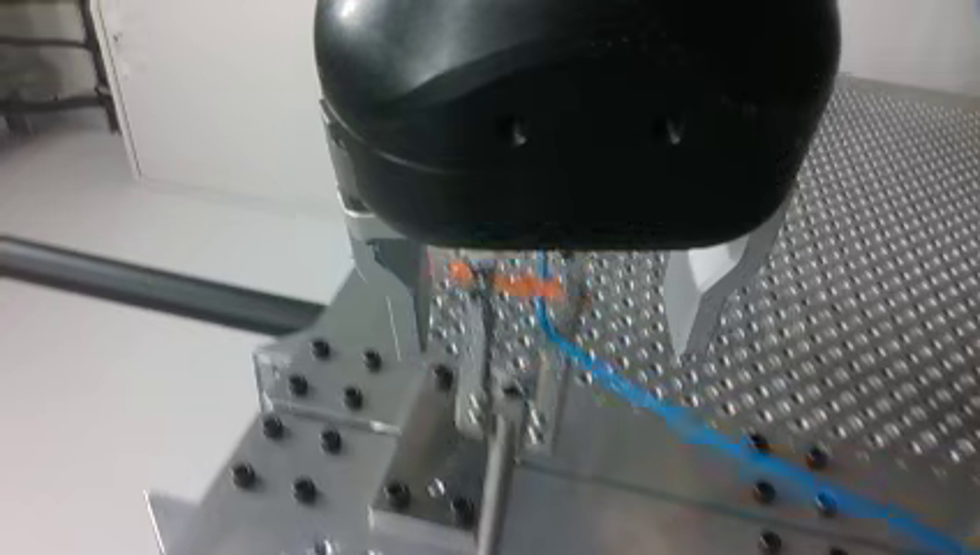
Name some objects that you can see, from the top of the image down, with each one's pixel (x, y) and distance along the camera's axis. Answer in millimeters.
- black pipe: [52, 267], 484 mm
- blue cable: [602, 373], 407 mm
- black screw: [442, 375], 381 mm
- black screw: [352, 396], 373 mm
- black screw: [273, 428], 347 mm
- black screw: [331, 440], 344 mm
- black screw: [817, 459], 367 mm
- black screw: [243, 475], 326 mm
- black screw: [306, 491], 320 mm
- black screw: [763, 491], 346 mm
- black screw: [398, 498], 316 mm
- black screw: [823, 502], 348 mm
- black screw: [463, 507], 318 mm

